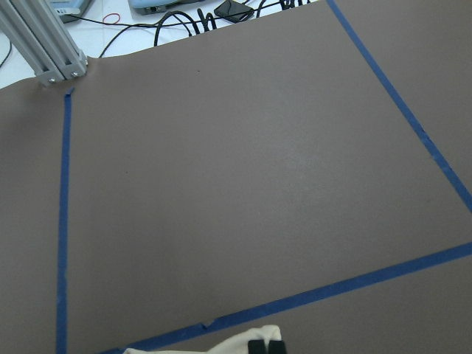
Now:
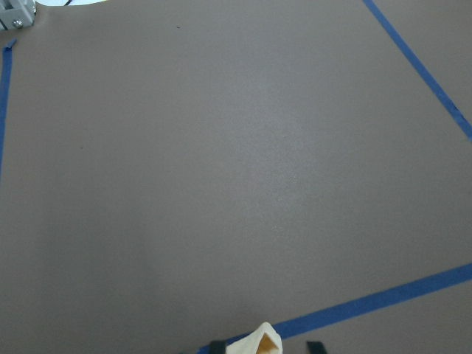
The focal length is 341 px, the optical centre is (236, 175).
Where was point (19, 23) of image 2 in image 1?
[75, 74]
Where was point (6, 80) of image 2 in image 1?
[68, 120]
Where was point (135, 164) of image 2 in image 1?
[167, 184]
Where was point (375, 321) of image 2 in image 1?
[345, 299]
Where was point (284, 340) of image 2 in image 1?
[276, 313]
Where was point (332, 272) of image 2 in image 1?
[314, 263]
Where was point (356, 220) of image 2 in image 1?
[335, 223]
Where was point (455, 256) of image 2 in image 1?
[412, 251]
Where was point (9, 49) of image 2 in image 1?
[69, 95]
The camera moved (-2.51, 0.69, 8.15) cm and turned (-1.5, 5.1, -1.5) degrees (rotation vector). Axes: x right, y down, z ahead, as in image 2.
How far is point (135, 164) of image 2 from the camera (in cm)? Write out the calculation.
Match in image 1: (167, 184)
Lens distortion: small
With the camera's turn undone = (167, 184) rotated by (1.5, -5.1, 1.5) degrees = (135, 173)
Disparity in y = 173 - 164 = 9 px, too small to triangulate
Estimated depth ≈ 28.9 cm
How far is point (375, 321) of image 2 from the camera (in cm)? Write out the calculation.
Match in image 1: (345, 299)
Lens distortion: small
With the camera's turn undone = (345, 299) rotated by (1.5, -5.1, 1.5) degrees = (309, 289)
Disparity in x = 309 - 375 = -66 px
Pixels from centre = 309 - 236 = 73 px
Depth = (focal length · move right - pixels from centre · move ahead) / disparity = (341 · (-2.51) - 73 · 8.15) / (-66) = (-855.91 - 594.95) / (-66) = -1450.86 / (-66) = 22.0 cm
